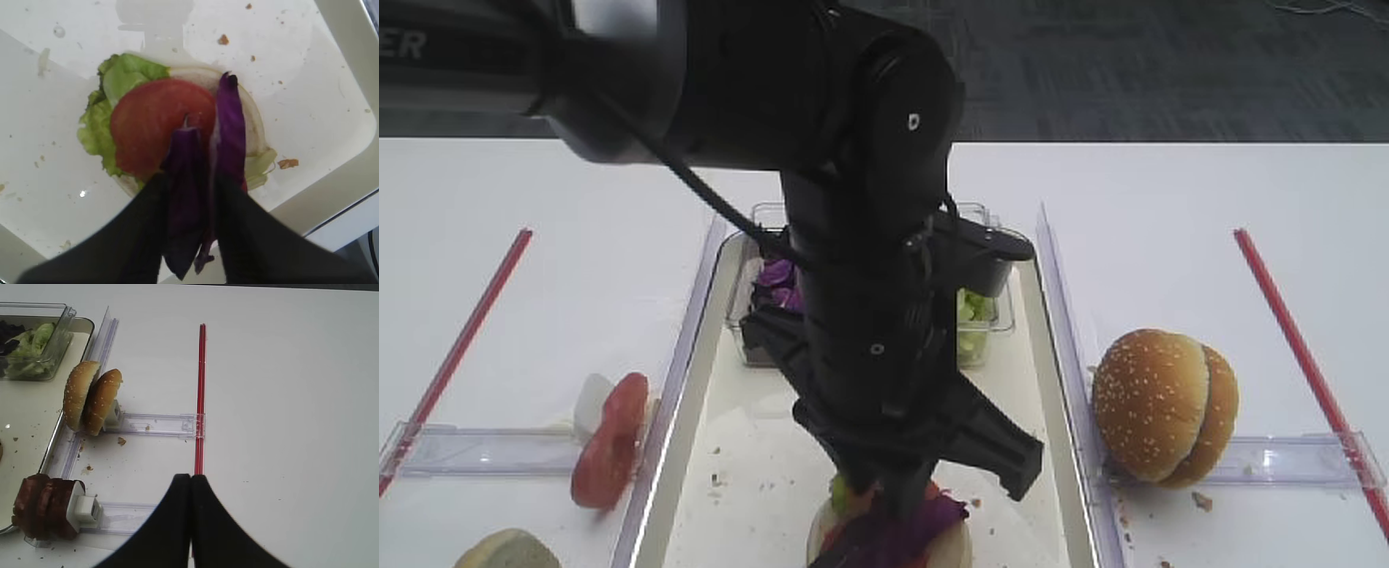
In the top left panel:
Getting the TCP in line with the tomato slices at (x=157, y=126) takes 2 cm to the left and 2 cm up.
